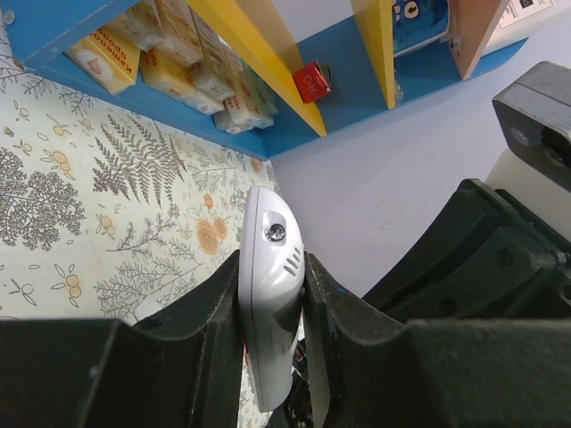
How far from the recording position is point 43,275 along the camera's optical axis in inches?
8.77

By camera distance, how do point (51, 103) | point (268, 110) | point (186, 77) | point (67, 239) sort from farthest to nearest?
point (268, 110)
point (186, 77)
point (51, 103)
point (67, 239)

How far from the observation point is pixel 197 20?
1.423ft

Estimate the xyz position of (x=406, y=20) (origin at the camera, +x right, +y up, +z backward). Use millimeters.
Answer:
(186, 287, -505)

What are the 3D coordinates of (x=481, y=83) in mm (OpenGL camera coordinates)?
(402, 265, -686)

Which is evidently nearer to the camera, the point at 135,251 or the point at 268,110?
the point at 135,251

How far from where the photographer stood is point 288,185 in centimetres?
82.5

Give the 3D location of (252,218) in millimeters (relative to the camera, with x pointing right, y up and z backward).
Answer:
(-8, -1, -116)

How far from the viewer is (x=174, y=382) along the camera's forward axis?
0.054 m

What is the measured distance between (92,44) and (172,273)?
0.211m

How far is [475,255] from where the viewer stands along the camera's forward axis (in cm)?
15.4

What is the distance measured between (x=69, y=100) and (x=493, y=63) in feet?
2.100

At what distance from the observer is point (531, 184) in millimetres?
157

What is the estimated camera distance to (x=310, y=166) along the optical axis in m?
0.807

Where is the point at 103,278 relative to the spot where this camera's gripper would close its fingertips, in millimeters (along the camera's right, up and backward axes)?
(-132, -29, -117)

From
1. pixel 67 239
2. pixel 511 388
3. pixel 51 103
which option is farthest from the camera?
pixel 51 103

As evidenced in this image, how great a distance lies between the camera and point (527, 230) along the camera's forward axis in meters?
0.147

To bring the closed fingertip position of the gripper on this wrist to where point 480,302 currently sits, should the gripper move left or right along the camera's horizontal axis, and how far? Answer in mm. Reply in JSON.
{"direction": "right", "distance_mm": 87}

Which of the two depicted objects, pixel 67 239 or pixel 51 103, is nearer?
pixel 67 239

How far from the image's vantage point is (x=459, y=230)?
16.3cm

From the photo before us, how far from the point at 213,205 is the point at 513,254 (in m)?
0.376

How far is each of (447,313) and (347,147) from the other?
0.657 meters

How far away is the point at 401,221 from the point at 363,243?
0.316ft

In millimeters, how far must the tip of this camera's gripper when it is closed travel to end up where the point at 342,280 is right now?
691

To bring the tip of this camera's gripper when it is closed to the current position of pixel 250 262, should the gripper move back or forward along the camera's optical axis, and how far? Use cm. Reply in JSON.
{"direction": "back", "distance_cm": 4.0}

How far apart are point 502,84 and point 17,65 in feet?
2.533
